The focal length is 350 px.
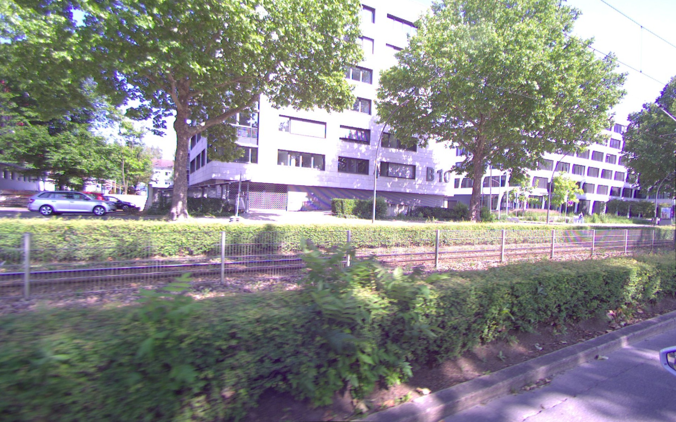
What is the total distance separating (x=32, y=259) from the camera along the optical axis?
7165 mm

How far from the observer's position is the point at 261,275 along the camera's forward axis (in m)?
6.84

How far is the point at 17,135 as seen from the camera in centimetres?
3102

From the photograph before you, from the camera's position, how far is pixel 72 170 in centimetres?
3831

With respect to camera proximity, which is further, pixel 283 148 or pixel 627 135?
pixel 627 135

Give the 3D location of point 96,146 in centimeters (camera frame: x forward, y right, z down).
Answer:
(3618, -2548, -677)

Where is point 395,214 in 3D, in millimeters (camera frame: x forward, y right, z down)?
(32519, 5150, 64)

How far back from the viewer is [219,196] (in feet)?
91.4

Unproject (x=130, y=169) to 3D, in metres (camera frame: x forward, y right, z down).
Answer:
(43.08, -26.16, -5.26)

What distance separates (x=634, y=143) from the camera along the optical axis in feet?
184

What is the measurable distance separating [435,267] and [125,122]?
154 ft

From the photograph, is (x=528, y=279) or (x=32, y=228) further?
(x=32, y=228)

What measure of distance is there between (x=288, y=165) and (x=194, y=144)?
16274mm

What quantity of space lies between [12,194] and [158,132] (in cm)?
2784

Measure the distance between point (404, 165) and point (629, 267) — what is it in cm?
3803

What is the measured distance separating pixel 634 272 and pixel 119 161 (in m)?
50.9

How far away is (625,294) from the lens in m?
4.81

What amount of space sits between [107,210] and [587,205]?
88576 mm

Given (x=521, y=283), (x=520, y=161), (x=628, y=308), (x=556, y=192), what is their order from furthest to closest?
(x=556, y=192) → (x=520, y=161) → (x=628, y=308) → (x=521, y=283)

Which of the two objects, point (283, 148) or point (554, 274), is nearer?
point (554, 274)

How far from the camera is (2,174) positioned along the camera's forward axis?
42179 millimetres

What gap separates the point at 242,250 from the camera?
369 inches

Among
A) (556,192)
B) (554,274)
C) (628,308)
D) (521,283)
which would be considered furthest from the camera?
(556,192)
